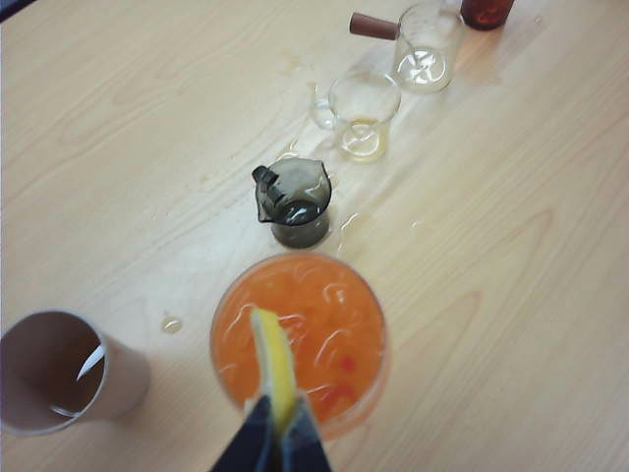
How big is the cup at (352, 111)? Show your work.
Actual size ≈ 7.9 cm
Endpoints: (314, 100), (389, 123)
Apparent size = √((389 - 314)² + (123 - 100)²) = 78 px
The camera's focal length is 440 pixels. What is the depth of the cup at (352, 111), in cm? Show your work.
Distance = focal length · actual size / apparent size = 440 · 7.9 / 78 = 44.6 cm
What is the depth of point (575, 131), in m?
0.425
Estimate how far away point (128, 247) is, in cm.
39.5
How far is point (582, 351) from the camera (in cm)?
34.8
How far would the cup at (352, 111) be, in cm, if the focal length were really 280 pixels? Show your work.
Distance = focal length · actual size / apparent size = 280 · 7.9 / 78 = 28.4 cm
